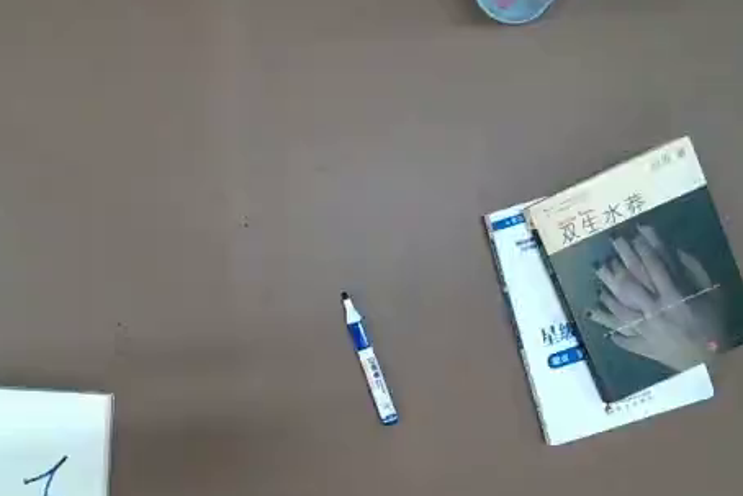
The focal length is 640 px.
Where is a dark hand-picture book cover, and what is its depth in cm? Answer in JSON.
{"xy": [635, 246], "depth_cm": 59.9}
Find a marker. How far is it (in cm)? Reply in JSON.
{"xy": [373, 374], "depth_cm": 61.7}
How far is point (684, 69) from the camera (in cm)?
61.9
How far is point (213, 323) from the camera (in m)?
0.62
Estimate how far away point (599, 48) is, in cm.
61.5
